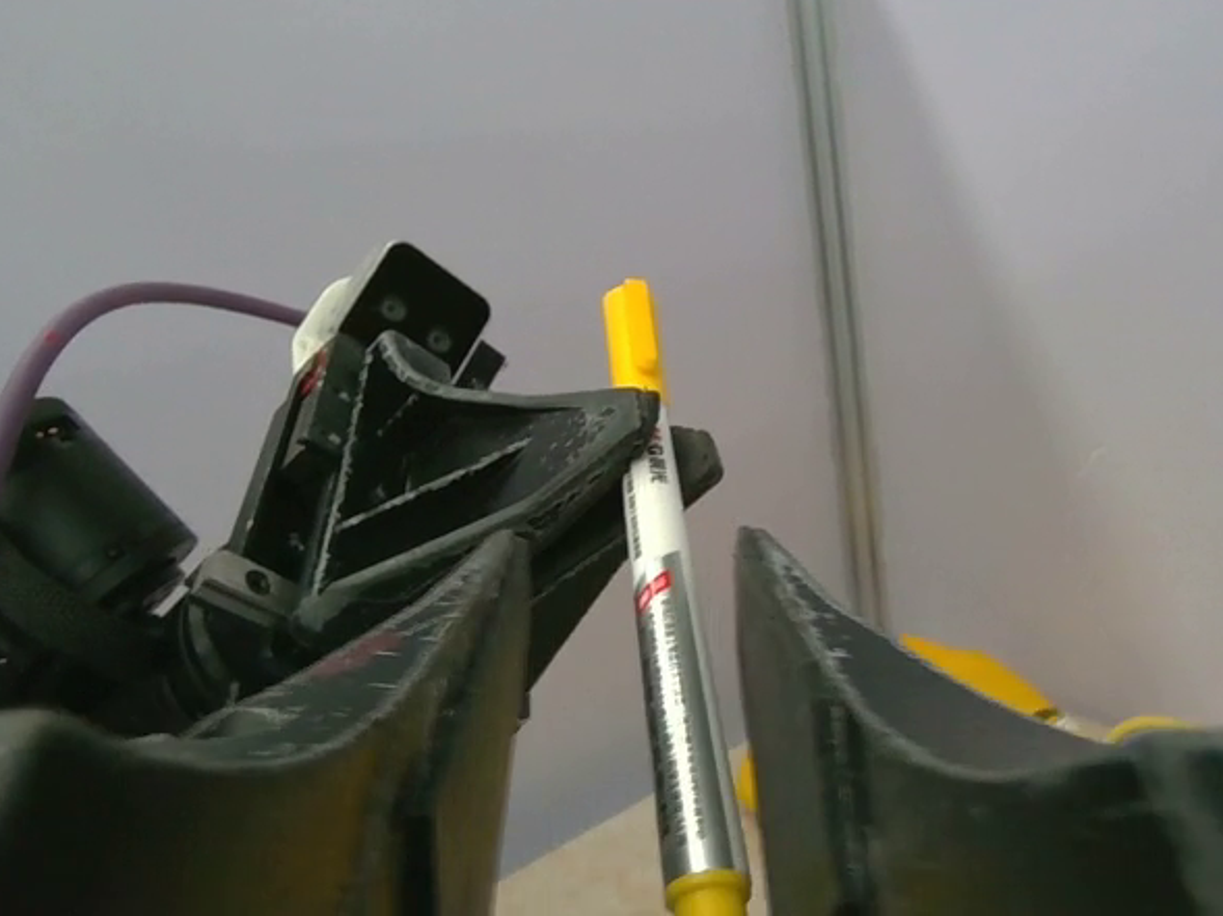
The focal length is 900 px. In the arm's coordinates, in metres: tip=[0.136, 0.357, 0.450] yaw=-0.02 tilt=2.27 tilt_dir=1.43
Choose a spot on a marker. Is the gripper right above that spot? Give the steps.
Marker: at (692, 771)
Going straight down, the gripper lands at: (635, 552)
Offset right in the picture ≈ 0.005 m
Offset up in the picture ≈ -0.036 m
Picture right, in the arm's axes = (cos(yaw), sin(yaw)) = (cos(-0.02), sin(-0.02)) = (1.000, -0.020)
Picture up, in the arm's axes = (-sin(yaw), cos(yaw)) = (0.020, 1.000)
Move = offset right × picture right + offset up × picture up = 0.005 × (1.000, -0.020) + (-0.036) × (0.020, 1.000) = (0.004, -0.036) m
Goal = tip + move = (0.136, 0.357) + (0.004, -0.036) = (0.140, 0.321) m
Length of the move = √(0.004² + (-0.036)²) = 0.036 m
Lined up (within 0.02 m)? 0.036 ≥ 0.02, so no
